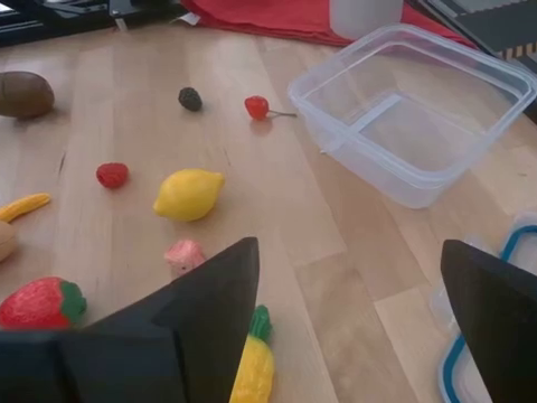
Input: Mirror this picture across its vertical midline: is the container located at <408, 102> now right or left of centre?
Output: left
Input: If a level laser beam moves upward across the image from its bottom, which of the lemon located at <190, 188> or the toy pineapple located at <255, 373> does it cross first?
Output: the toy pineapple
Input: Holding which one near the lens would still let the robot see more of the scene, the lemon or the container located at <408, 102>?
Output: the lemon
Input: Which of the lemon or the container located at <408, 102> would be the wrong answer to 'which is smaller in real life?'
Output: the container
